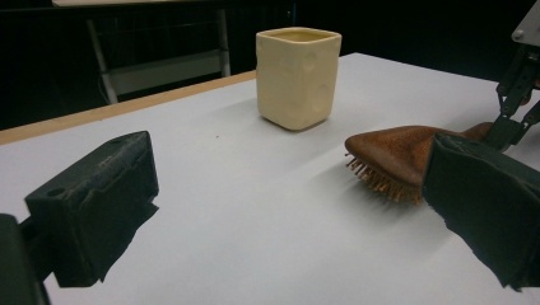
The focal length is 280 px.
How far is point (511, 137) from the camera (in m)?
0.275
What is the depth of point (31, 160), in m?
0.293
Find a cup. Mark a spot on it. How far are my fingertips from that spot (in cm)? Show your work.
Where the fingertips would meet: at (282, 140), depth: about 10.8 cm
Cup: at (297, 76), depth: about 30.5 cm
Ahead = object depth - fingertip depth = 30.5 - 10.8 = 19.7 cm
Right of the fingertips: about 2.5 cm
Down from the fingertips: about -7.9 cm
Distance = sqrt(ahead^2 + right^2 + down^2) = sqrt(19.7^2 + 2.5^2 + (-7.9)^2) = 21.4 cm
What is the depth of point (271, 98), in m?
0.344
